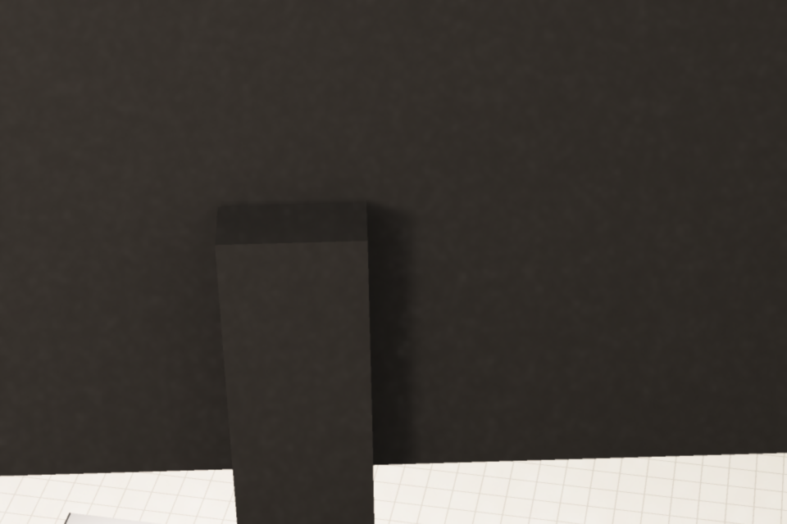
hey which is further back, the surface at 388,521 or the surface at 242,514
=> The surface at 388,521.
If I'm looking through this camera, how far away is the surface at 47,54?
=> I'd say 709 millimetres.
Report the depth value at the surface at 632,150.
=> About 739 millimetres.
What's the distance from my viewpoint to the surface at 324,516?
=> Somewhere near 804 millimetres.
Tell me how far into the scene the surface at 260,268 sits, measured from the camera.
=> Roughly 733 millimetres from the viewpoint.
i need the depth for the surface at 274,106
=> Depth: 724 millimetres.
